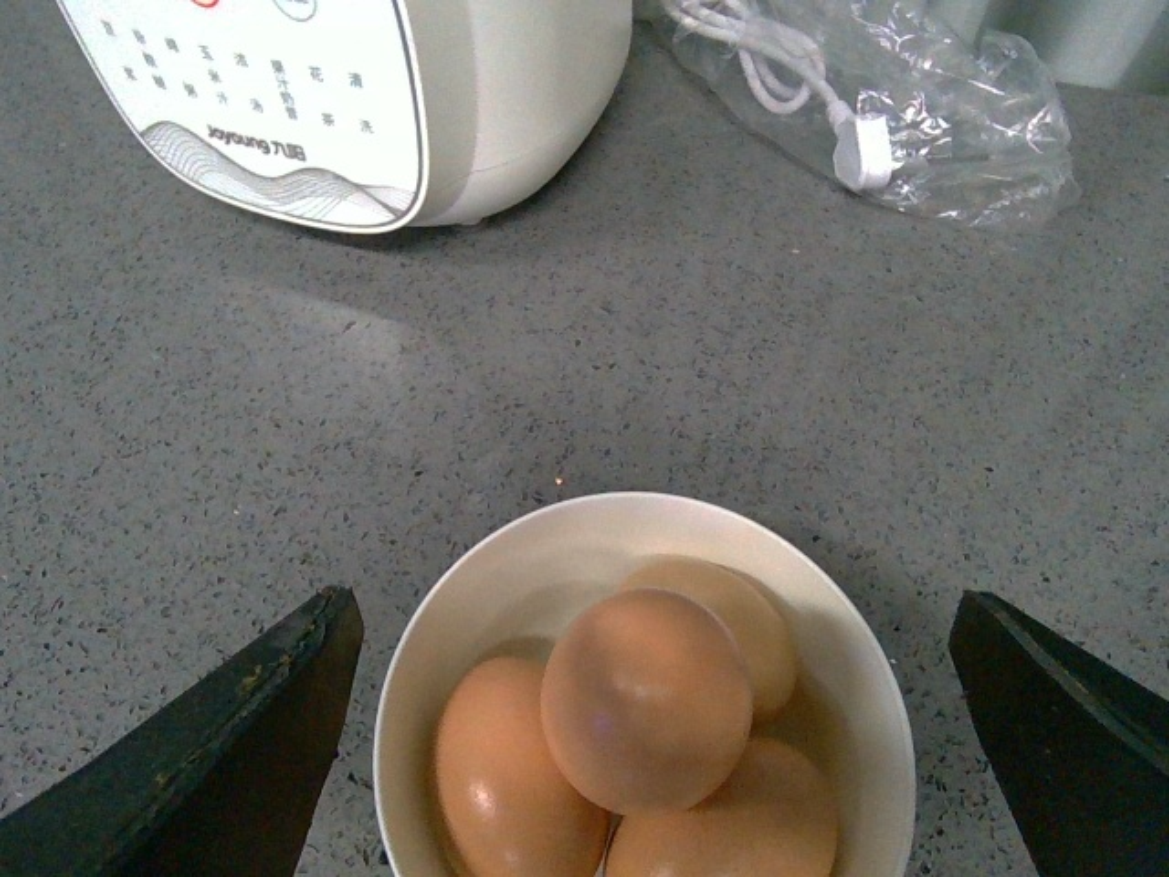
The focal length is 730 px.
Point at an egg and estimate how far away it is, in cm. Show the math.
Location: (647, 686)
Edge pixels: (636, 591), (655, 808)
Apparent span = √((655 - 636)² + (808 - 591)²) = 218 px
Physical span ≈ 4.0 cm
Distance = focal length × physical span / apparent span = 730 × 4.0 / 218 = 13.4 cm
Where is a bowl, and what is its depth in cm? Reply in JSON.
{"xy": [514, 592], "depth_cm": 19.6}
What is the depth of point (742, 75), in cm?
41.1
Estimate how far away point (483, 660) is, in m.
0.19
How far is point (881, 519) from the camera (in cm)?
24.9
